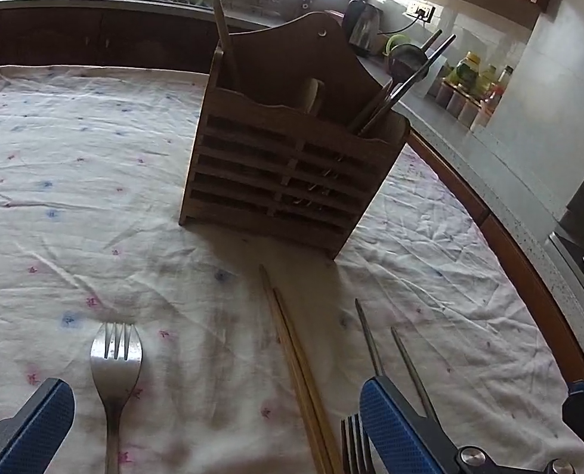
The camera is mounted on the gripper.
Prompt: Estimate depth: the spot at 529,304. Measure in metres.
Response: Its depth is about 0.48 metres.

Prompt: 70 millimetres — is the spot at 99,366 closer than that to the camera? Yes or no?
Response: No

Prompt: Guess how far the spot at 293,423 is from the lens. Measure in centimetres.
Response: The spot at 293,423 sits about 19 centimetres away.

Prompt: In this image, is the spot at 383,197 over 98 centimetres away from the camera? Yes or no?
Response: No

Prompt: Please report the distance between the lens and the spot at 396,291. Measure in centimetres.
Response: 33 centimetres.

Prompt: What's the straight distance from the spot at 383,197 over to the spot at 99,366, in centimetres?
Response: Around 39 centimetres, point to point.

